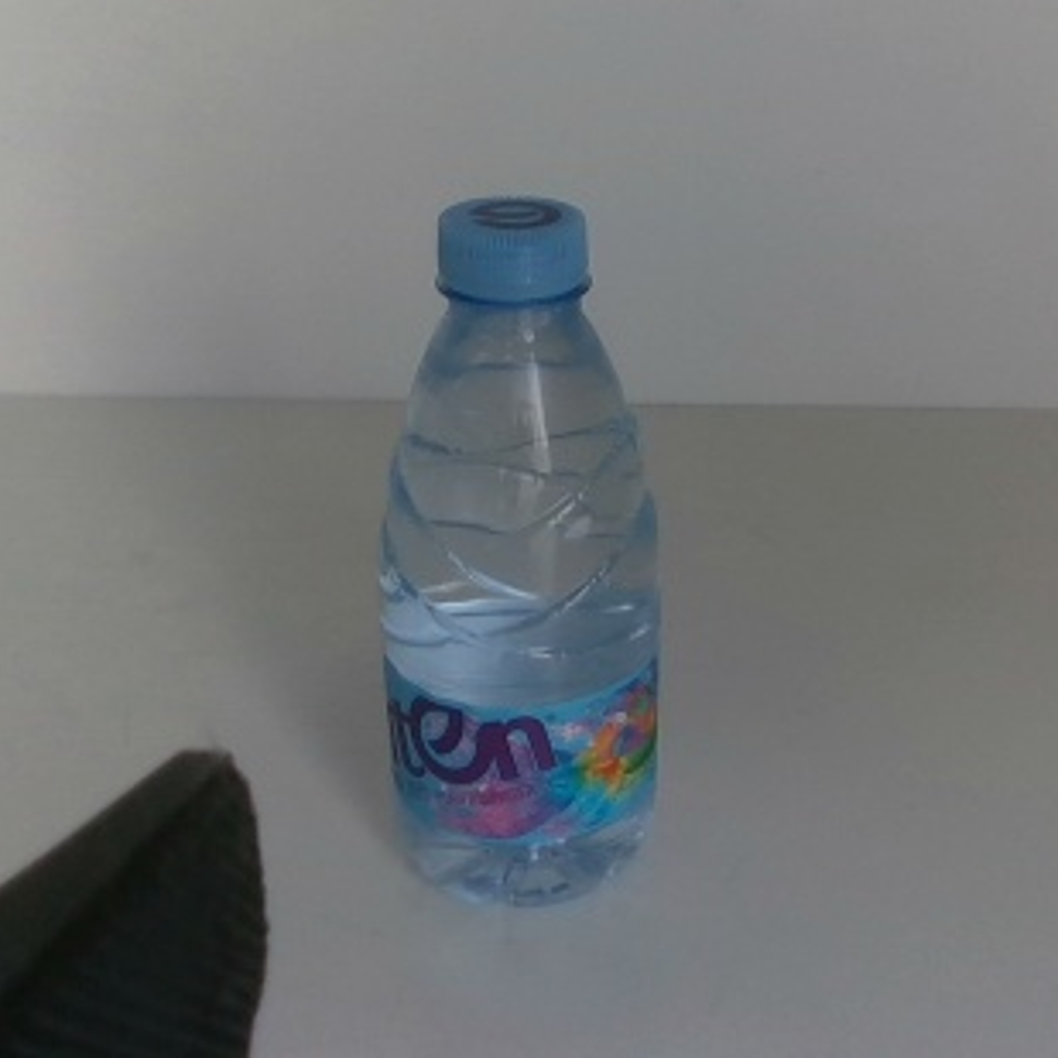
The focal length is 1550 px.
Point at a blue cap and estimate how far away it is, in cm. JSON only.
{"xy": [515, 255], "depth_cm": 32.0}
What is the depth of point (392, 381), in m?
0.662
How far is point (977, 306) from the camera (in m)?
0.646
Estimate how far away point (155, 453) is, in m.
0.609
